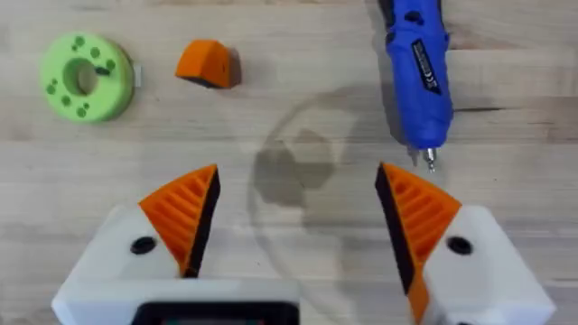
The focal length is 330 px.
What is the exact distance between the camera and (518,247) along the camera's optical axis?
336mm

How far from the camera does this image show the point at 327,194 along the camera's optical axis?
0.345m

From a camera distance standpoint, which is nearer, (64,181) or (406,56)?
(406,56)

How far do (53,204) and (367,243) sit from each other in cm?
34.8

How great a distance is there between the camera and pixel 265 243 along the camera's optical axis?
0.355 meters

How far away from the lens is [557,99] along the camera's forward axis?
0.321 meters

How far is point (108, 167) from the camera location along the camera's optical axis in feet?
1.178

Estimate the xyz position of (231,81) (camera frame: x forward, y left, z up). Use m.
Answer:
(0.340, 0.063, 0.078)

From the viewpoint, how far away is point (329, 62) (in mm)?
332

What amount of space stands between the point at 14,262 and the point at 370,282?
1.324 ft

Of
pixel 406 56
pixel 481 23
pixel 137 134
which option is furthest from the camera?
pixel 137 134

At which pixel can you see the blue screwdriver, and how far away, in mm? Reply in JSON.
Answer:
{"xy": [417, 73], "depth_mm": 286}

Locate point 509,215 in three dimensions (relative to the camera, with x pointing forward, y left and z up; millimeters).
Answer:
(334, -219, -58)

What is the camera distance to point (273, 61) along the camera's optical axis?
13.21 inches

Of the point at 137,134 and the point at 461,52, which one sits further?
the point at 137,134

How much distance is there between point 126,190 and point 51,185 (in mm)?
87

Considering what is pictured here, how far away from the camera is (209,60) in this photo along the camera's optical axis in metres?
0.272

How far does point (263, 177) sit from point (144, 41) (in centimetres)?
18.7
